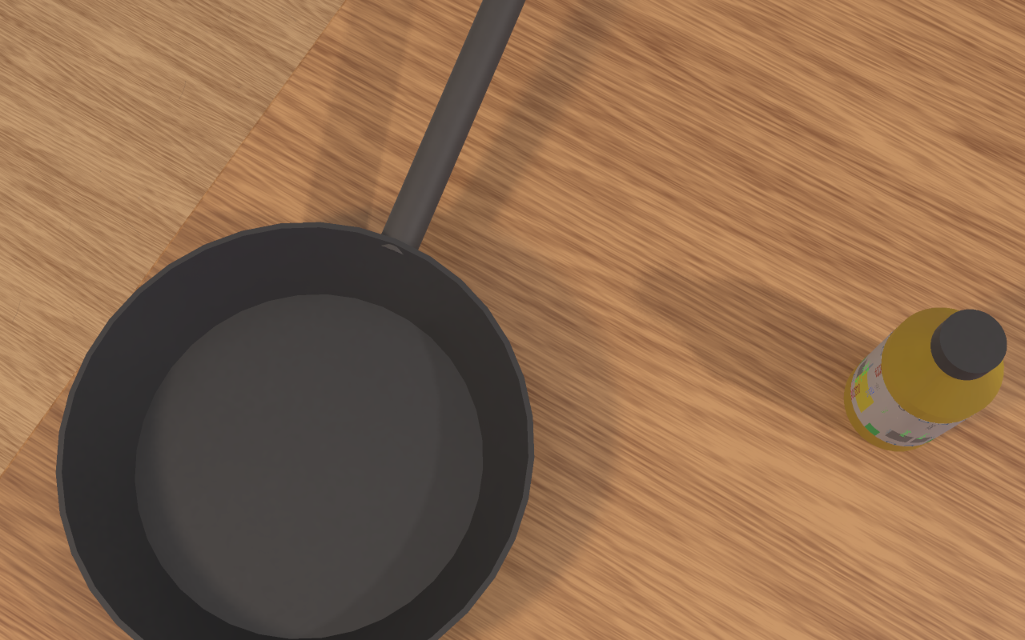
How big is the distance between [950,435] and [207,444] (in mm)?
400

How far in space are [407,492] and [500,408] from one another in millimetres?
67

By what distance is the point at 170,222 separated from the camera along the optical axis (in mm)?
1355

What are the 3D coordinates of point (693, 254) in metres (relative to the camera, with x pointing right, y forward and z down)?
(0.102, 0.686, -0.037)

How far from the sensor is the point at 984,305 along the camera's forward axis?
67.6cm

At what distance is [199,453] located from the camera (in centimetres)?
65.1

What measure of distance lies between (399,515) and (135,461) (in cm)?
14.5

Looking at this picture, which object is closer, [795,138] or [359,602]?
[359,602]

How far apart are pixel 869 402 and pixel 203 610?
0.357m

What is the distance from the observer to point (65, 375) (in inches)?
51.34

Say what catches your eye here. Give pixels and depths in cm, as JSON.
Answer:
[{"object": "bottle", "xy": [926, 378], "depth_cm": 56.4}]

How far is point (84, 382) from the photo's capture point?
623 millimetres

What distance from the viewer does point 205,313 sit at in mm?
664

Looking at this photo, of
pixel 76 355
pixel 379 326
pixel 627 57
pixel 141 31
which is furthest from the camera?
pixel 141 31

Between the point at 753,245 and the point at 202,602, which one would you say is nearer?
the point at 202,602

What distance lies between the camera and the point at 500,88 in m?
0.717

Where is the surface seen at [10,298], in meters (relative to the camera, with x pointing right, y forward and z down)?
(-0.549, 1.330, -0.024)

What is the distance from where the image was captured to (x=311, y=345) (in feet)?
2.191
